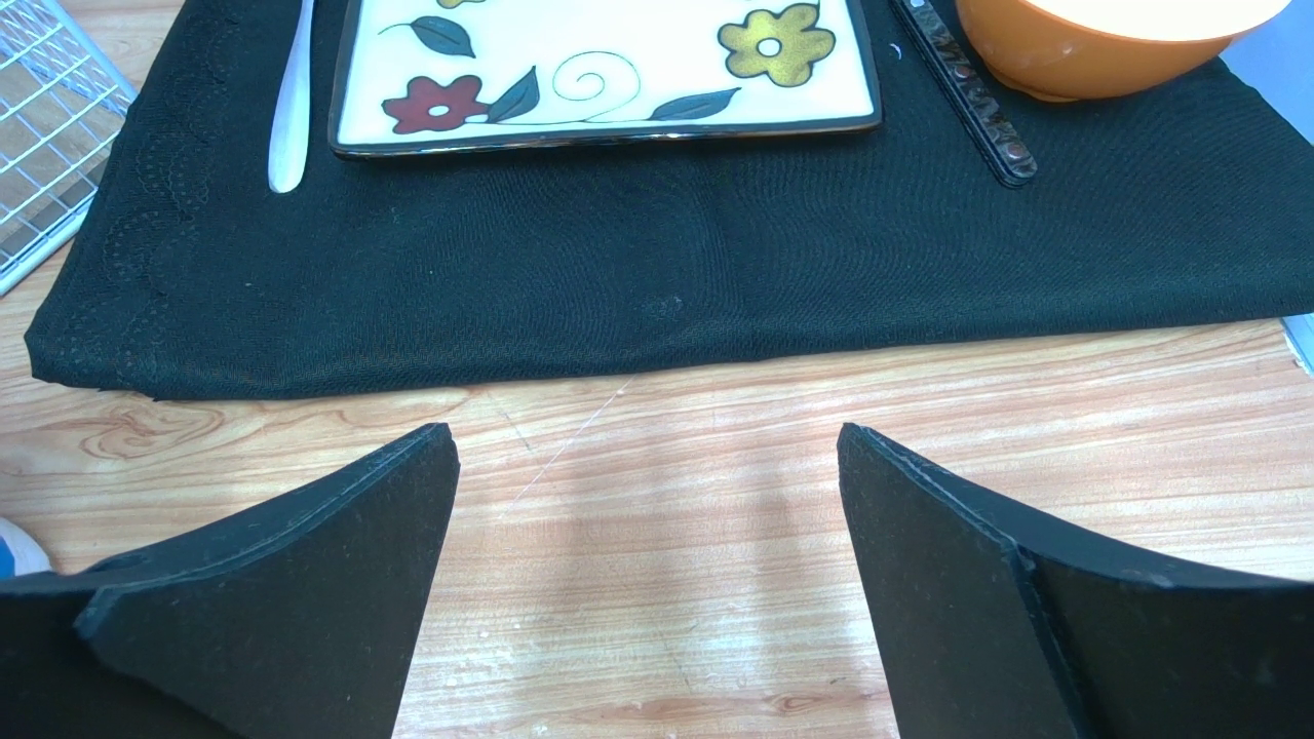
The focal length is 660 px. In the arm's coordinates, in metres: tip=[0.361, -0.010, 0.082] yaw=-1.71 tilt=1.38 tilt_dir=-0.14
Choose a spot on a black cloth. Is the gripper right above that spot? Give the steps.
Black cloth: at (508, 265)
Going straight down, the gripper lands at: (650, 523)
Offset right in the image ≈ -0.050 m
Offset up in the image ≈ 0.088 m
Image right, in the arm's axes = (cos(yaw), sin(yaw)) = (cos(-1.71), sin(-1.71)) = (-0.139, -0.990)
Image up, in the arm's axes = (-sin(yaw), cos(yaw)) = (0.990, -0.139)
Move = offset right × image right + offset up × image up = -0.050 × (-0.139, -0.990) + 0.088 × (0.990, -0.139) = (0.094, 0.037) m
New position = tip + move = (0.361, -0.010) + (0.094, 0.037) = (0.455, 0.027) m
Length of the move = √(0.094² + 0.037²) = 0.101 m
Lined up (within 0.02 m)? 0.101 ≥ 0.02, so no
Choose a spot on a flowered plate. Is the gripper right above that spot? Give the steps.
Flowered plate: at (467, 73)
Going straight down, the gripper lands at: (650, 523)
Offset right in the image ≈ -0.075 m
Offset up in the image ≈ 0.180 m
Image right, in the arm's axes = (cos(yaw), sin(yaw)) = (cos(-1.71), sin(-1.71)) = (-0.139, -0.990)
Image up, in the arm's axes = (-sin(yaw), cos(yaw)) = (0.990, -0.139)
Move = offset right × image right + offset up × image up = -0.075 × (-0.139, -0.990) + 0.180 × (0.990, -0.139) = (0.189, 0.049) m
New position = tip + move = (0.361, -0.010) + (0.189, 0.049) = (0.550, 0.039) m
Length of the move = √(0.189² + 0.049²) = 0.195 m
Lined up (within 0.02 m)? 0.195 ≥ 0.02, so no
